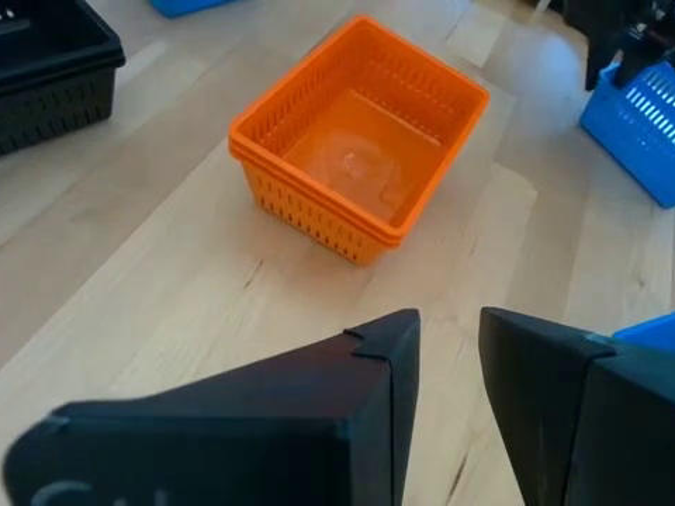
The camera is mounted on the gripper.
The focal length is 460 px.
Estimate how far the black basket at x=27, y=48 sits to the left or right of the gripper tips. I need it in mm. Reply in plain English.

That's 256 millimetres to the left.

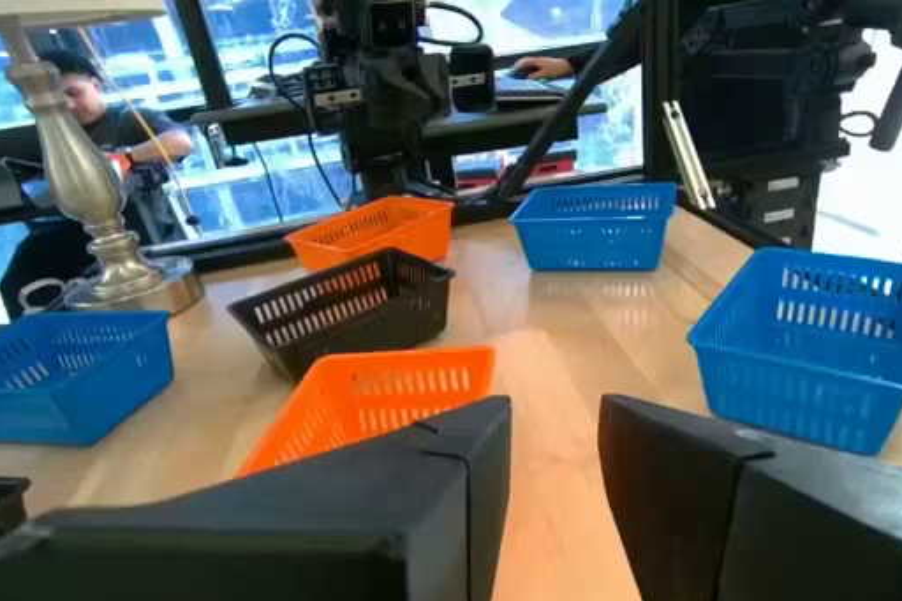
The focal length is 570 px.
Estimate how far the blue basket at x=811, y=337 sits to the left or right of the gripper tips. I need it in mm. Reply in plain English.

That's 214 millimetres to the right.

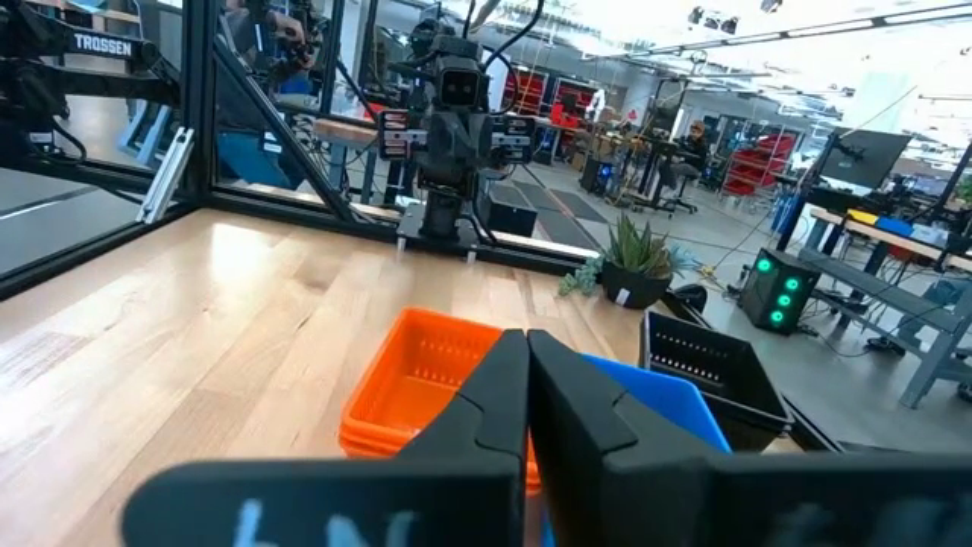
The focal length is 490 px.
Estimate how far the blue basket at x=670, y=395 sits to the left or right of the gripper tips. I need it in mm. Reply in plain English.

That's 124 millimetres to the right.

